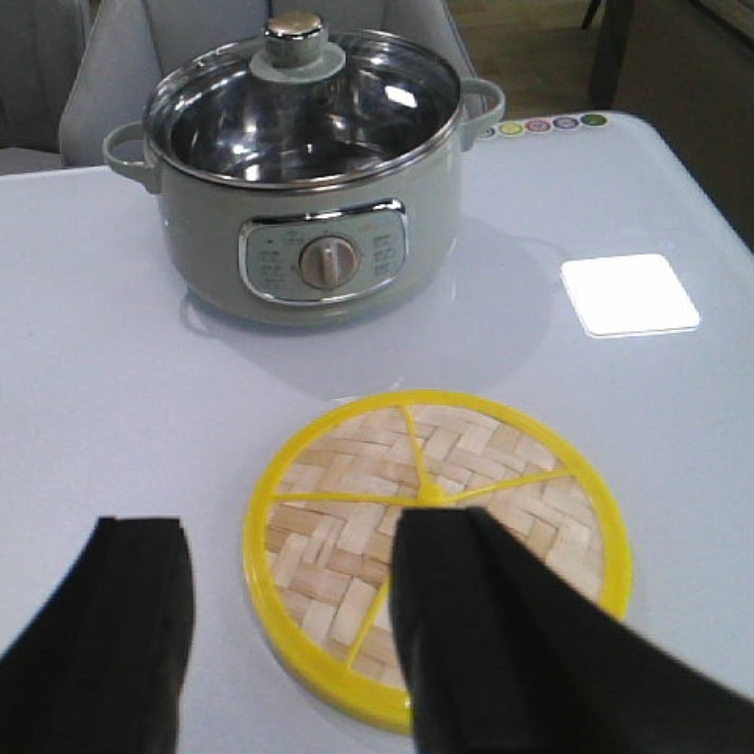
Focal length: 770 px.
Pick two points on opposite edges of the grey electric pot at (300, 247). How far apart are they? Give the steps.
Actual size ≈ 25.3 cm
Edges: (146, 111), (456, 228)
Size in the image = √((456 − 146)² + (228 − 111)²) = 331 px
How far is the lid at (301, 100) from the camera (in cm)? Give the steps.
Actual size ≈ 23.5 cm
Edges: (147, 109), (459, 91)
Size in the image = √((459 − 147)² + (109 − 91)²) = 313 px
Distance from the camera = focal length × actual size ÷ size in the image = 770 × 23.5 ÷ 313 = 57.8 cm
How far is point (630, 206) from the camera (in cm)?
69.6
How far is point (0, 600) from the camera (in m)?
0.469
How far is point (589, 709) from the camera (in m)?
0.067
